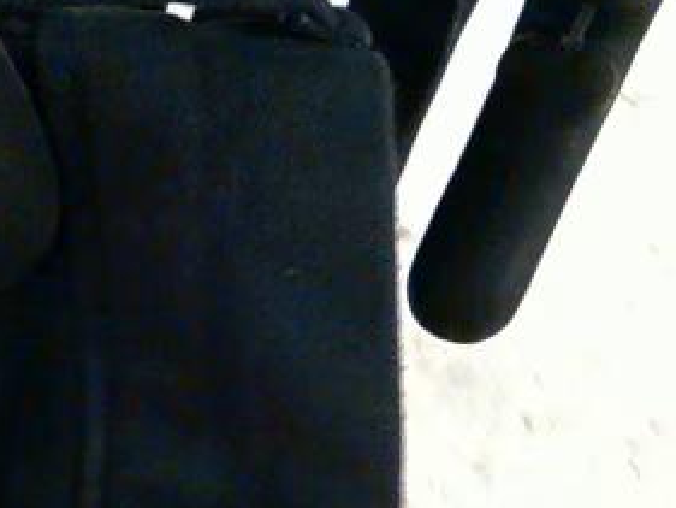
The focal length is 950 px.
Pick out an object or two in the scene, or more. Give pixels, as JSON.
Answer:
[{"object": "garment", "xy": [203, 343]}]

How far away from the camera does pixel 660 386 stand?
519mm

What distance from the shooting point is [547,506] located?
0.492 meters

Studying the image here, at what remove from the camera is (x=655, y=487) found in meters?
0.498

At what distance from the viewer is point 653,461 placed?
50.3cm
